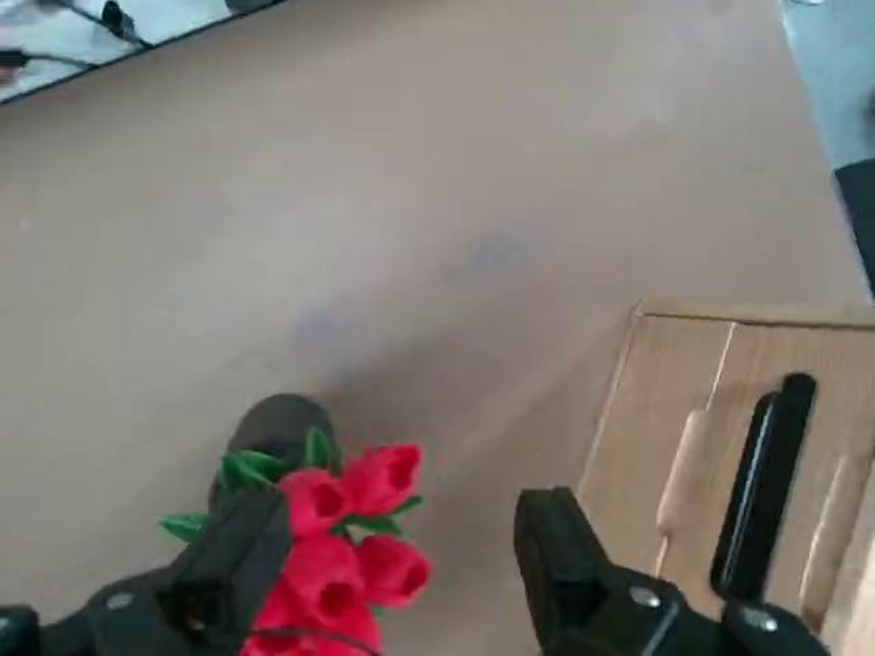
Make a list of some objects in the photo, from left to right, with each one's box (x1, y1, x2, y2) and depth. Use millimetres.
- red flower bouquet: [161, 430, 431, 656]; 249 mm
- black vase: [209, 394, 334, 512]; 425 mm

